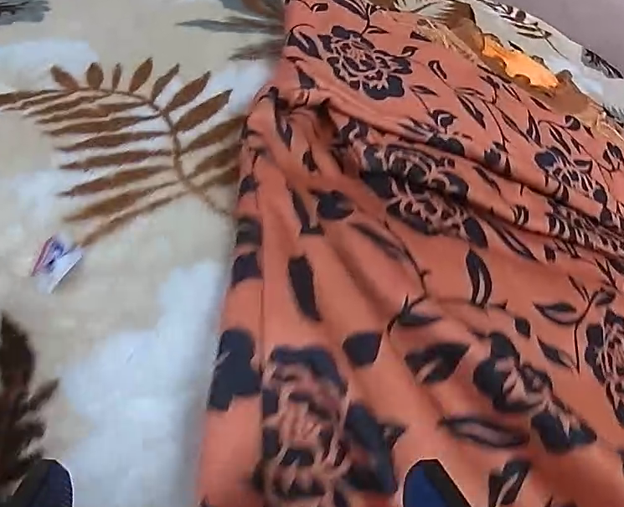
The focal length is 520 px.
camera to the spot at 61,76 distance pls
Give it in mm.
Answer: Approximately 269 millimeters
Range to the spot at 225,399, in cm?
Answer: Approximately 15.9 centimeters
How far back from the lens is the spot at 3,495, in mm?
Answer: Approximately 139 millimeters
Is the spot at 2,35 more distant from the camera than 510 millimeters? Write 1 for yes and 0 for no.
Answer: 0
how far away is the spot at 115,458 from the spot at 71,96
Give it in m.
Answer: Approximately 0.204 meters
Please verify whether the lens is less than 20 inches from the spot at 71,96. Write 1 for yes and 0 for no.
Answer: 1
